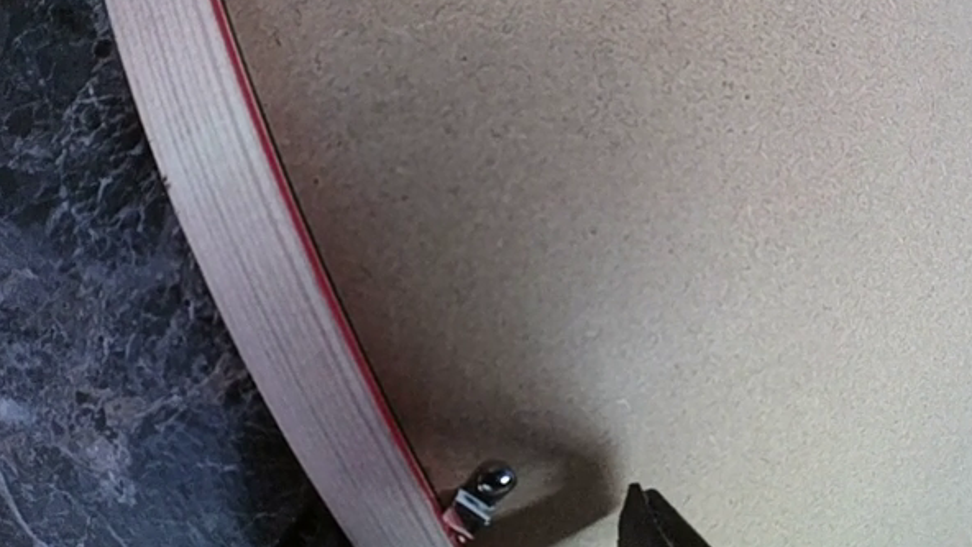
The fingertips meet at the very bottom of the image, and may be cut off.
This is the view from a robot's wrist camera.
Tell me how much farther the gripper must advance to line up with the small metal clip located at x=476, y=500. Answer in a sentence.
The small metal clip located at x=476, y=500 lies ahead of the gripper tips, along the gripper axis, by 0.011 m.
